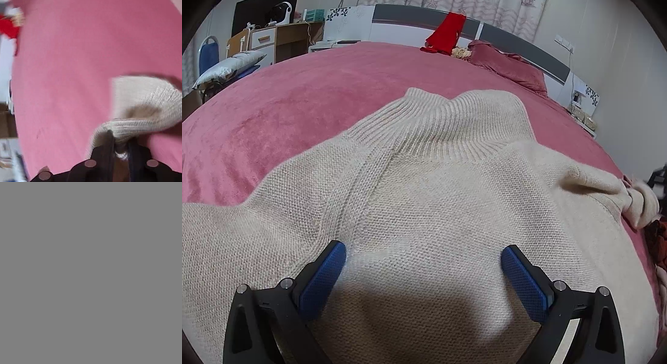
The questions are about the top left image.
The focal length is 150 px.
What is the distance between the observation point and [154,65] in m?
0.122

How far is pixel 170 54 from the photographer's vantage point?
11.0 cm

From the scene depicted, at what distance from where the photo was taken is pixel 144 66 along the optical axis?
5.18 inches

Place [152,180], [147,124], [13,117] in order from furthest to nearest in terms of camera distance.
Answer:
[13,117] → [147,124] → [152,180]

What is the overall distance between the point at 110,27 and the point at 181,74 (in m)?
0.102

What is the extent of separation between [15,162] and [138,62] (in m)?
1.871

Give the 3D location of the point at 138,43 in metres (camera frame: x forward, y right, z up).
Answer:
(0.136, 0.046, 0.048)

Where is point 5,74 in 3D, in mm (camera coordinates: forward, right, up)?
(1752, -1167, 220)

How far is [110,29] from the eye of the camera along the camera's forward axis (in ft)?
0.541

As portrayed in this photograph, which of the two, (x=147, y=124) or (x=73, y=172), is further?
(x=147, y=124)

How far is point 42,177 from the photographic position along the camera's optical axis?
2.82 inches

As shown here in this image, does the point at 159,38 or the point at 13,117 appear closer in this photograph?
the point at 159,38

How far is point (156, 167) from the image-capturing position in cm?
6.8

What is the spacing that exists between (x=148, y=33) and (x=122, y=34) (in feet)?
0.110

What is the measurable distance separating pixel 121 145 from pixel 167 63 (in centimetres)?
7.9

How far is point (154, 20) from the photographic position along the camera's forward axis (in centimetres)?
12.1

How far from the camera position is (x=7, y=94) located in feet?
6.692

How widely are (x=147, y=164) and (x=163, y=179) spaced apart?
1.4 centimetres

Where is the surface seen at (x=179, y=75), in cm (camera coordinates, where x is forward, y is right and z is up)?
(10.4, 7.1, 1.3)

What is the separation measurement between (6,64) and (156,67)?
1.937 m

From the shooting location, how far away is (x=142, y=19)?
131 millimetres

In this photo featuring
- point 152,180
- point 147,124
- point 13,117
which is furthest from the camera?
point 13,117

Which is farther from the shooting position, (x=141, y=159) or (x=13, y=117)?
(x=13, y=117)
